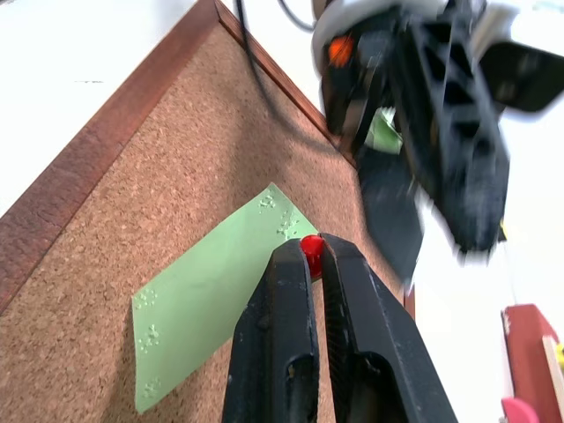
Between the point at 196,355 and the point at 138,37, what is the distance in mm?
168

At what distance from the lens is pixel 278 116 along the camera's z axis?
0.253 metres

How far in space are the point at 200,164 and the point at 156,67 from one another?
55 millimetres

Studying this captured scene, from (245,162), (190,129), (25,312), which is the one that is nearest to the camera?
(25,312)

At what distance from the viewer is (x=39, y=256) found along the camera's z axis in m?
0.115

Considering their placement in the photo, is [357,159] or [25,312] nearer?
[25,312]

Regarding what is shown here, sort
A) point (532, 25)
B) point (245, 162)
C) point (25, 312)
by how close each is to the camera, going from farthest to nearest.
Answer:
point (245, 162) → point (532, 25) → point (25, 312)

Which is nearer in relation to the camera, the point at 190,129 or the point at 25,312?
the point at 25,312

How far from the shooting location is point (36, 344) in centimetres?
10.8

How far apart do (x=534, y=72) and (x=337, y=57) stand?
7.7cm

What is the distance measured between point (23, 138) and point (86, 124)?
2.3 cm

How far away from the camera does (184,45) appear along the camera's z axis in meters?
0.202

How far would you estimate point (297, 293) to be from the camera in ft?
0.231

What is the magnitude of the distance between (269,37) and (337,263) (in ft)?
0.847

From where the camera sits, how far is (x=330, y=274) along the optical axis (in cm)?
8.0

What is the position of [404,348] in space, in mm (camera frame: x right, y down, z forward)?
(23, 24, 61)

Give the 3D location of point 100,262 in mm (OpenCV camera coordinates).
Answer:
(-66, 19, 129)

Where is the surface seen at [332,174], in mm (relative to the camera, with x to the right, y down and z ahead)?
(47, -31, 287)

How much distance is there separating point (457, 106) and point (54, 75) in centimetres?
16.0

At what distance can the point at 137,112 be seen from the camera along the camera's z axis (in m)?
0.162

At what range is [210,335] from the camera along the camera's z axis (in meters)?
0.125

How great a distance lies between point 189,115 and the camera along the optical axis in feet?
0.618

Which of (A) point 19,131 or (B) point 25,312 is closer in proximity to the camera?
(B) point 25,312
